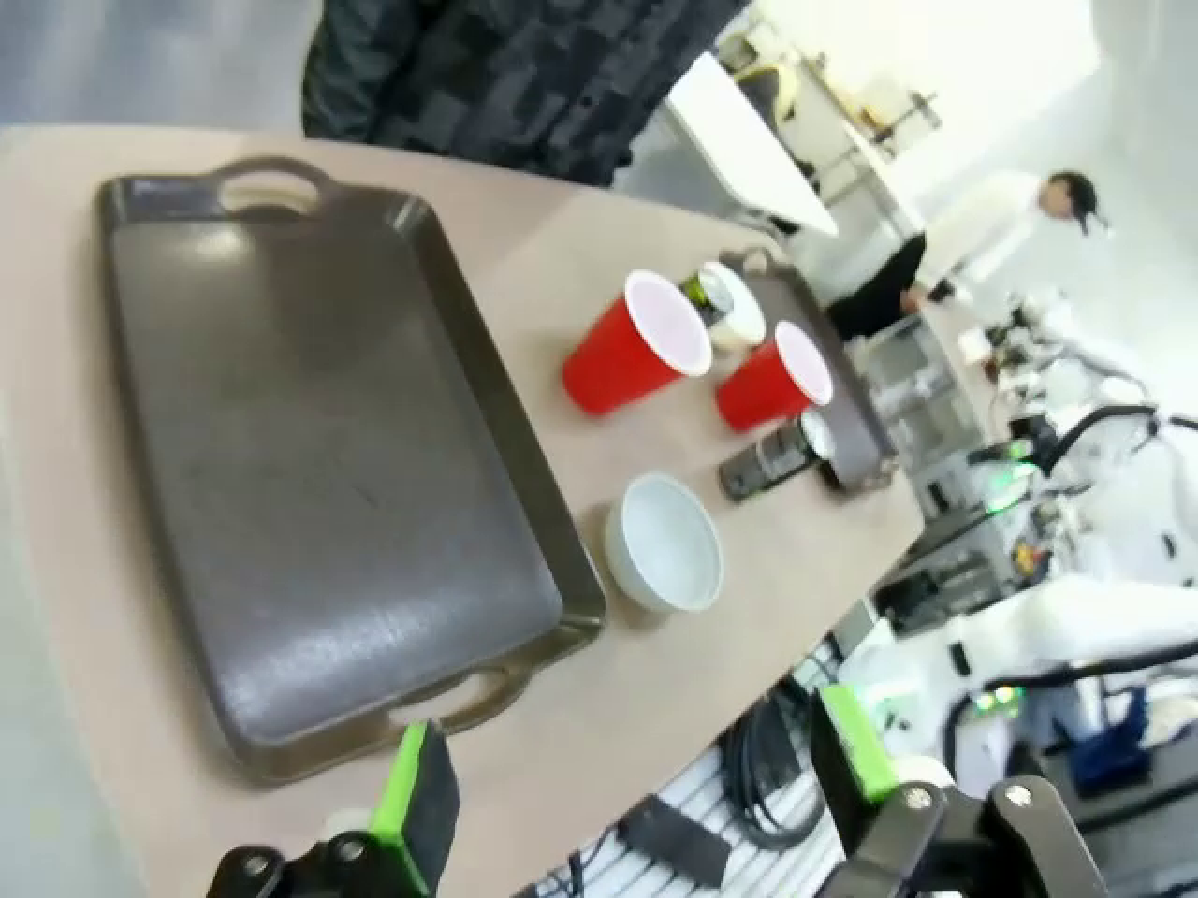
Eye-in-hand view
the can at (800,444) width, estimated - 0.046 m
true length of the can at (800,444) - 0.130 m
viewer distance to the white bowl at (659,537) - 0.583 m
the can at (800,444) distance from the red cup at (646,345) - 0.216 m
